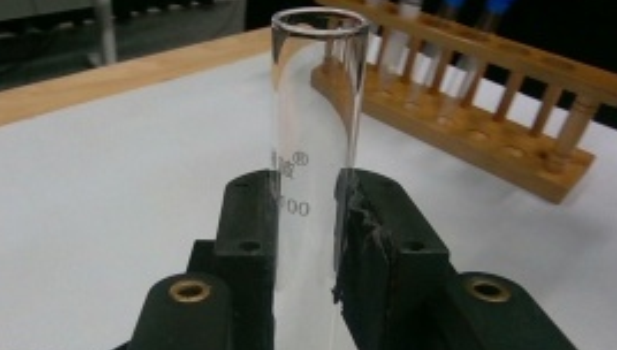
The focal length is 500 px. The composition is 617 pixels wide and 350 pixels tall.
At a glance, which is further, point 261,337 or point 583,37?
point 583,37

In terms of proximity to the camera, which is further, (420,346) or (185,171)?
(185,171)

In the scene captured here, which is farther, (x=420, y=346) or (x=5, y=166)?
(x=5, y=166)

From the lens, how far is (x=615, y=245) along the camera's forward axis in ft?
1.117

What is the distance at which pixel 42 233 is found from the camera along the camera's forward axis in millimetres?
272

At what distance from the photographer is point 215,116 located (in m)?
0.410

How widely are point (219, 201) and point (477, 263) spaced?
16.2 cm

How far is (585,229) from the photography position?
35.0cm

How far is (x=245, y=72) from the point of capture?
485 mm

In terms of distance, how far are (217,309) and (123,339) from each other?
18.5 cm

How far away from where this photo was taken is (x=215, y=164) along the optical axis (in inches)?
13.87

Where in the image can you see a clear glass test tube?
(309,185)

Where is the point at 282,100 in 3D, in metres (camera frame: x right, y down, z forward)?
(-0.004, -0.011, 0.071)

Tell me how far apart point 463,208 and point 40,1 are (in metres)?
1.668

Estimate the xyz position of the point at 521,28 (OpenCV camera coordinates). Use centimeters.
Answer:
(40.3, -27.9, 100.6)

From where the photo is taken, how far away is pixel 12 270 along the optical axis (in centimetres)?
24.6

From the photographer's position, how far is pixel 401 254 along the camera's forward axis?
7.4cm

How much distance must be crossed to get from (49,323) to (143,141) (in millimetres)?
169
